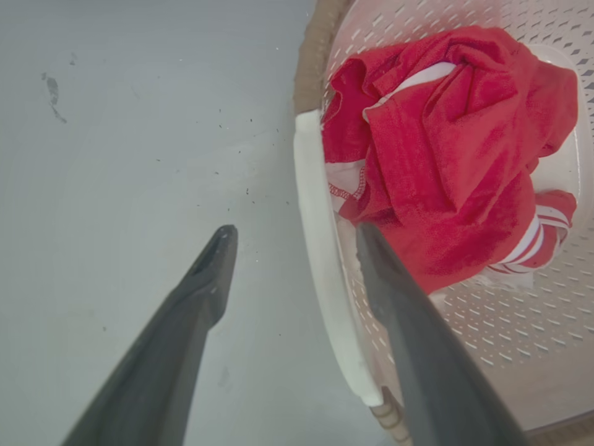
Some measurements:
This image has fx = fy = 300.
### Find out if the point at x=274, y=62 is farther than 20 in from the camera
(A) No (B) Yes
(A)

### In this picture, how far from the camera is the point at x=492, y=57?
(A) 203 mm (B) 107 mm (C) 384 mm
(A)

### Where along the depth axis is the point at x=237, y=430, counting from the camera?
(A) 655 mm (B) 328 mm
(B)

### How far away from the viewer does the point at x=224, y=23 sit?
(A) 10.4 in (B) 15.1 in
(A)

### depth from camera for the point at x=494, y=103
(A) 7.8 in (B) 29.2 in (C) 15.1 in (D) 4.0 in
(A)

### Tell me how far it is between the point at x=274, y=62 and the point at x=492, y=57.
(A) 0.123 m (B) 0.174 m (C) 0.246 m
(B)

